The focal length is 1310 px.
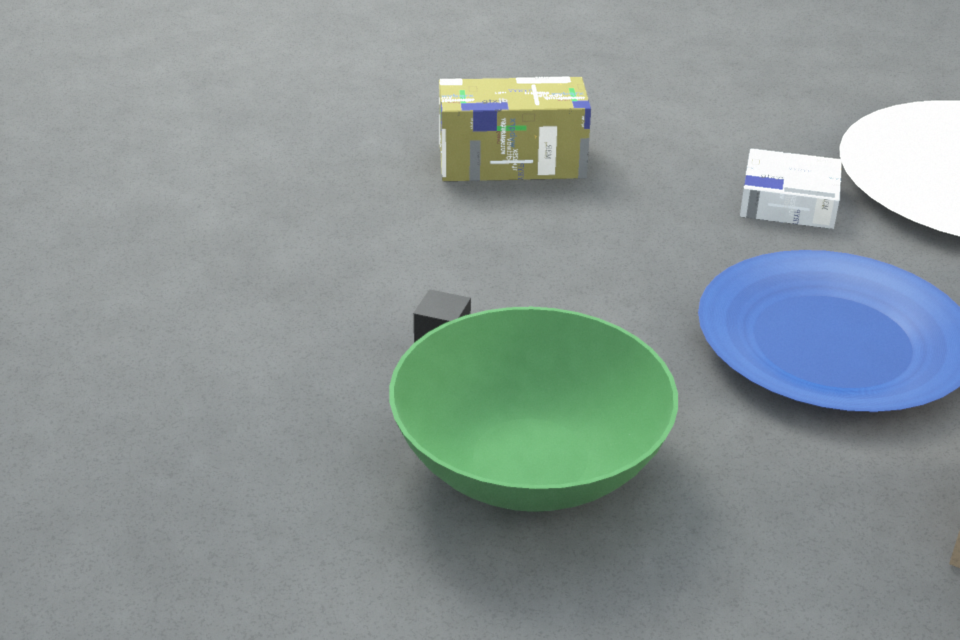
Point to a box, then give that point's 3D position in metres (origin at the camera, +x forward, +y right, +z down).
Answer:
(514, 128), at (1.146, 0.030, -0.167)

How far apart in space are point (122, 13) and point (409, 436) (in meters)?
0.87

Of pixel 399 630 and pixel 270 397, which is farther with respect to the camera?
pixel 270 397

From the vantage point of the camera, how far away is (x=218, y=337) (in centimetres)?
98.1

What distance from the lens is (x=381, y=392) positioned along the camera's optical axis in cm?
93.0

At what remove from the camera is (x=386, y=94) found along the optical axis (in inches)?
51.76

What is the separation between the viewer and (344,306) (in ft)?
3.33

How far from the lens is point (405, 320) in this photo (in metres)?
1.00

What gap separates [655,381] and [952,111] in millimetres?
576

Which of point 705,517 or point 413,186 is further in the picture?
point 413,186

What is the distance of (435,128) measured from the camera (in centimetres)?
125.6

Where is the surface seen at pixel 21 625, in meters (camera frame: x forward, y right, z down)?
(0.754, -0.263, 0.175)

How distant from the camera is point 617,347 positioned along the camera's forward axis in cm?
89.4

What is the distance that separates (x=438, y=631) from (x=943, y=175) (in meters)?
0.69

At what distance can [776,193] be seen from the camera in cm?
110.7

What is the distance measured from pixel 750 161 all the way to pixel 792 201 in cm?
6.3

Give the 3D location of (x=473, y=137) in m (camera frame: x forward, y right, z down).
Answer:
(1.149, -0.006, -0.160)

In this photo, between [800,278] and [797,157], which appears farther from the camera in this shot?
[797,157]
